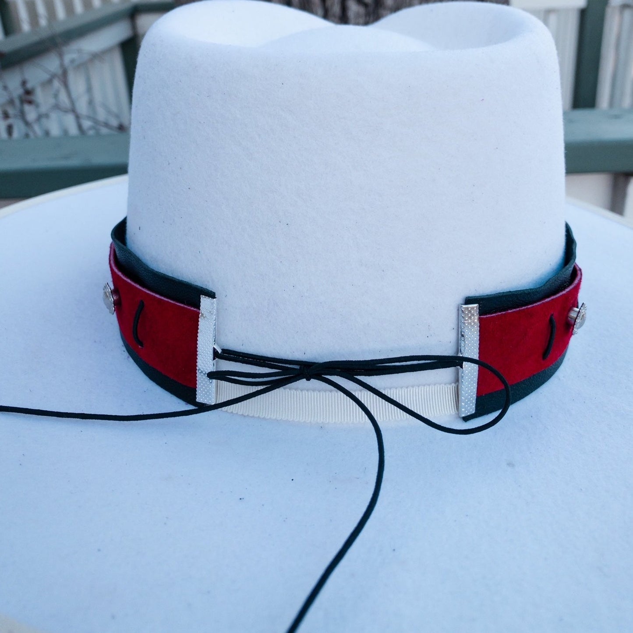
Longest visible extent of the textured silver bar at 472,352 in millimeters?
38
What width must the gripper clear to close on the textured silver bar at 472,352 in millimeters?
7
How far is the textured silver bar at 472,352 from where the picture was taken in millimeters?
348
